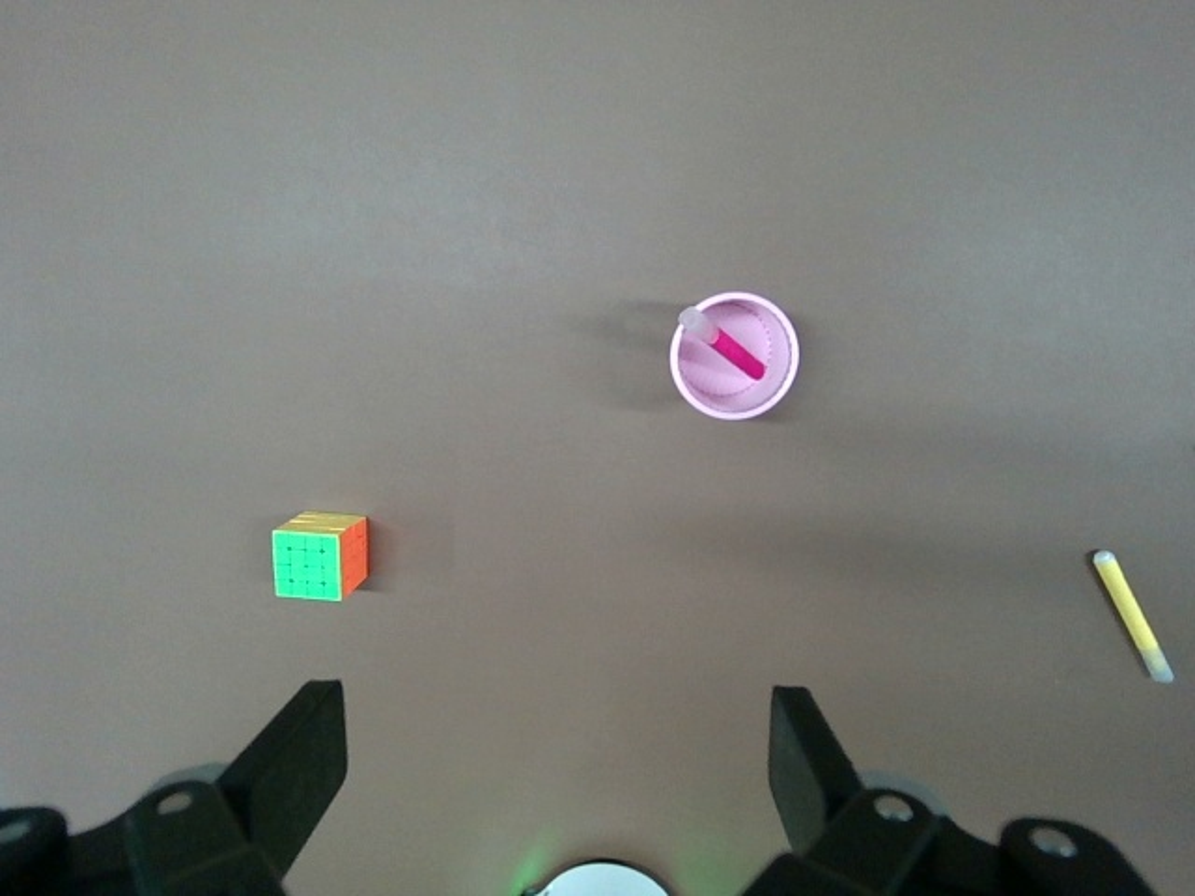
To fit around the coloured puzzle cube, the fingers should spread 0.077 meters.
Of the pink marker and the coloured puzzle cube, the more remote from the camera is the coloured puzzle cube.
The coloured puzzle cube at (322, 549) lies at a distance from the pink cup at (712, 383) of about 0.356 meters.
